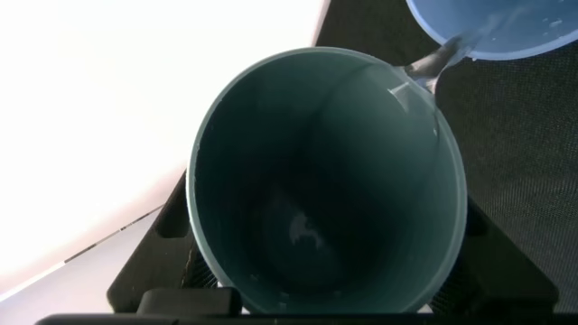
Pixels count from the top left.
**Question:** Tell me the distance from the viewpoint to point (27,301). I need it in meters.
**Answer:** 0.439 m

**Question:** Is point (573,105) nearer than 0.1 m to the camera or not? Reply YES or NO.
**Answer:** NO

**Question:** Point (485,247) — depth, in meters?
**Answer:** 0.075 m

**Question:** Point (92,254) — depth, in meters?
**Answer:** 0.485 m

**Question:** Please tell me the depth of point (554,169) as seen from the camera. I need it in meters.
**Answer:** 0.199 m

